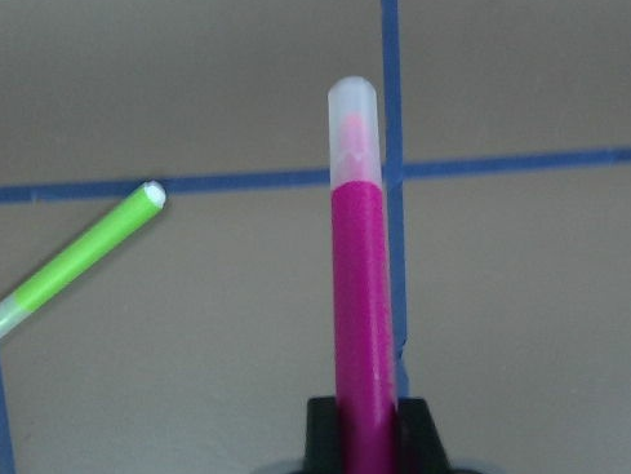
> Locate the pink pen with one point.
(x=363, y=297)
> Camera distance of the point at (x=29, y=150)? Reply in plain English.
The z-distance from the camera to the point at (x=29, y=150) is 13.0 inches.
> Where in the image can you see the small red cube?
I can't answer that: there isn't a small red cube in the photo.
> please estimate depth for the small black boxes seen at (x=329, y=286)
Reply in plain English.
I'd need a view that shows the small black boxes, and this one doesn't.
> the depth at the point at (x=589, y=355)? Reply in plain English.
The distance between the lens and the point at (x=589, y=355) is 15.2 inches.
